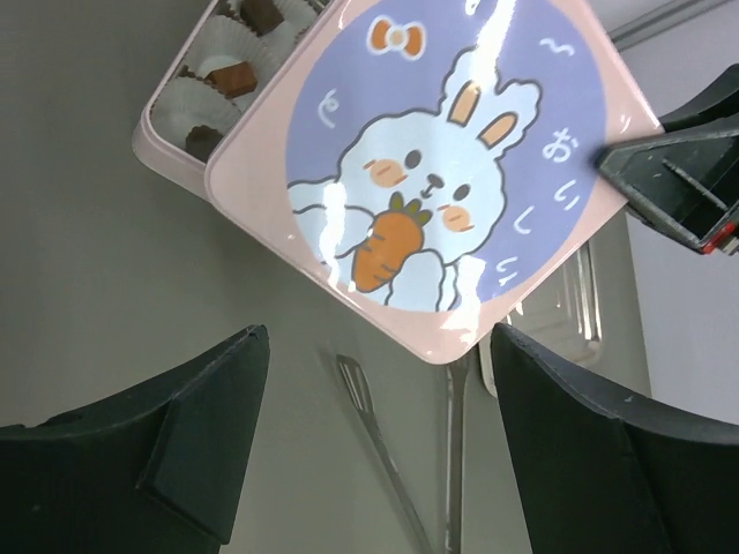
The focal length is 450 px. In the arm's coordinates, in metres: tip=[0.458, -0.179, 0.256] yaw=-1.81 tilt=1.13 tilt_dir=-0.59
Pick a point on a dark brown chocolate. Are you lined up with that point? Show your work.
Dark brown chocolate: at (203, 139)
Going straight down, the gripper lands at: (201, 341)
Error right in the picture ≈ -0.012 m
Error up in the picture ≈ 0.148 m
Picture right, in the arm's axes = (cos(yaw), sin(yaw)) = (cos(-1.81), sin(-1.81)) = (-0.237, -0.972)
Picture up, in the arm's axes = (-sin(yaw), cos(yaw)) = (0.972, -0.237)
Move = error right × picture right + error up × picture up = -0.012 × (-0.237, -0.972) + 0.148 × (0.972, -0.237) = (0.147, -0.023) m
New position = tip + move = (0.458, -0.179) + (0.147, -0.023) = (0.605, -0.202) m
Length of the move = √(0.147² + (-0.023)²) = 0.149 m
Lined up (within 0.02 m)? 0.149 ≥ 0.02, so no
